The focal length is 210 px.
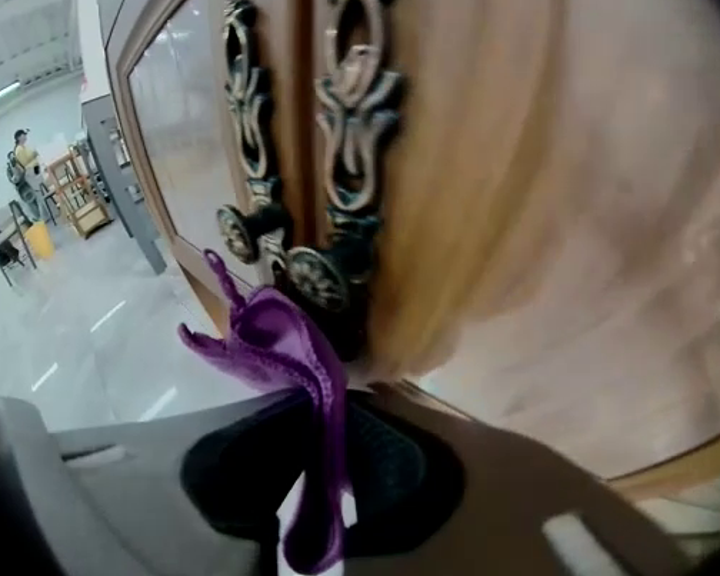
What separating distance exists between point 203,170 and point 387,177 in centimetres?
12.3

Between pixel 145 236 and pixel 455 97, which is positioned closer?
pixel 455 97

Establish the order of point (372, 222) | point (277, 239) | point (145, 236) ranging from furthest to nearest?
1. point (145, 236)
2. point (277, 239)
3. point (372, 222)

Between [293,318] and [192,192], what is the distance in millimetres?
129

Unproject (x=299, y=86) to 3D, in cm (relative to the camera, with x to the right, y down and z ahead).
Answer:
(-1.5, -5.7, 4.5)

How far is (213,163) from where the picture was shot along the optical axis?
0.310 ft

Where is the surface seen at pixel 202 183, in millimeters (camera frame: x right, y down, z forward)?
(-103, -70, 112)

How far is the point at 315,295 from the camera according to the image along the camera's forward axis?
0.086 metres

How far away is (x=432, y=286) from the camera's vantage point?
0.070 m

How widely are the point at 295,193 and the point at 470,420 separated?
0.164 m

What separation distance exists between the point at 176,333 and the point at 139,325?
0.670 feet

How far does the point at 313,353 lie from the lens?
10.1 centimetres

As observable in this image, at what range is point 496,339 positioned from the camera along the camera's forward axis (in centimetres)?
7.2

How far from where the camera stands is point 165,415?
0.400 metres

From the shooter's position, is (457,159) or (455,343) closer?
(457,159)

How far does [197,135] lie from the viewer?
0.086 meters

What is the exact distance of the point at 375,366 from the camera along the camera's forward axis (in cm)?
11.7
